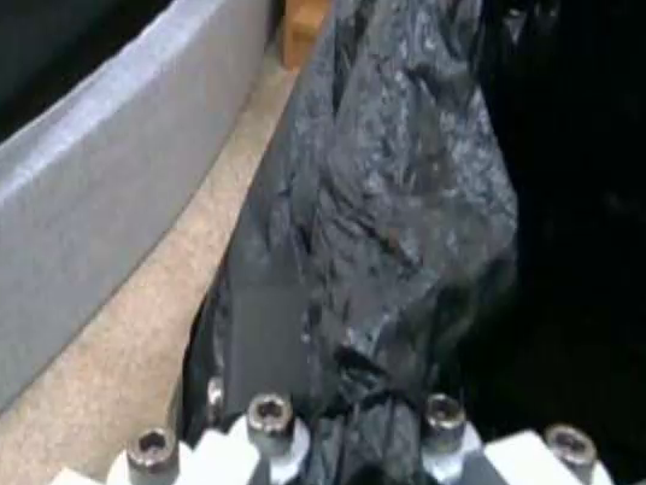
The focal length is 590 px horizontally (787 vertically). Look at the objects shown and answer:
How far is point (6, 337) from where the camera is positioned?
0.527 meters

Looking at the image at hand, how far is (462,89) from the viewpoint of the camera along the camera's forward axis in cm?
12.6

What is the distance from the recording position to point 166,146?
67.6 cm

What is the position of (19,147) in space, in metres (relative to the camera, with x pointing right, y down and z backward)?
(-0.271, -0.064, -0.502)

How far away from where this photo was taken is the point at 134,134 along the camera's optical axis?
606 mm

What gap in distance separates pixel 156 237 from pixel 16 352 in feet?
0.672

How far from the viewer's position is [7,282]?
20.02 inches

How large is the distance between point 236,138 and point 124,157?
0.274 metres

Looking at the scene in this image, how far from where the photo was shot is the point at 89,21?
562 millimetres

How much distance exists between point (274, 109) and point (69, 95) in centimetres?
40.9

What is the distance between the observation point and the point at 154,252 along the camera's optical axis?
0.708 meters

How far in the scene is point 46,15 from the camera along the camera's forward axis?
0.514 m

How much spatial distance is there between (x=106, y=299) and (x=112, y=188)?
0.356 ft

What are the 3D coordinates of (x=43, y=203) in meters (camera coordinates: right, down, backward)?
(-0.257, -0.027, -0.517)

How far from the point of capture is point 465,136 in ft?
0.401

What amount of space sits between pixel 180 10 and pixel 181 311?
26.3 cm

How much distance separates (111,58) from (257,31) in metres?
0.334

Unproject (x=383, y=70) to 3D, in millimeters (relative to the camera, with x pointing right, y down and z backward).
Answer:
(13, -27, -128)
